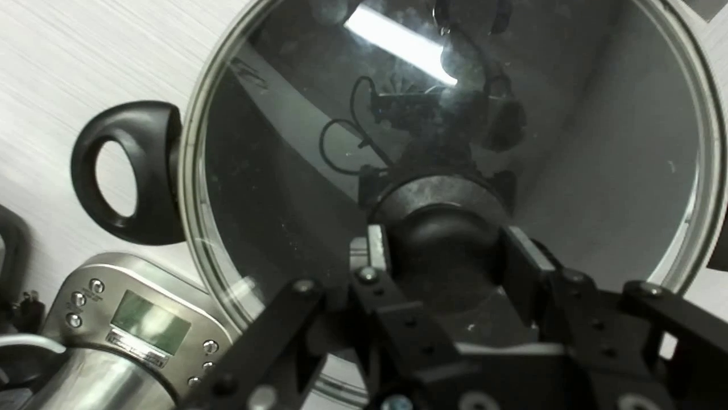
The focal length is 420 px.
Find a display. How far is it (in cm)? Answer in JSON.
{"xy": [143, 319], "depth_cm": 36.0}
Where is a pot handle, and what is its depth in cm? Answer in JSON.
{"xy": [140, 124], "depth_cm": 21.6}
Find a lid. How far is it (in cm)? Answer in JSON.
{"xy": [542, 98], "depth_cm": 18.8}
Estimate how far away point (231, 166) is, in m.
0.210
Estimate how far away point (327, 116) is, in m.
0.198
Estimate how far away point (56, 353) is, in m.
0.352
